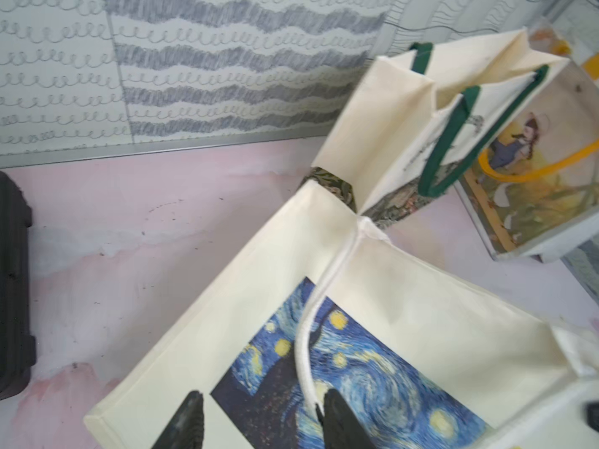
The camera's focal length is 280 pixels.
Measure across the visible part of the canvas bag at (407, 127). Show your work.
Physical size ≈ 27.0 cm
Edge pixels: (352, 186), (498, 33)
Size in pixels = sqrt((498 - 352)^2 + (186 - 33)^2) = 211 px
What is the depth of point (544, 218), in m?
0.468
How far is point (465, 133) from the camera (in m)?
0.395
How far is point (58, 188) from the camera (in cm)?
39.9
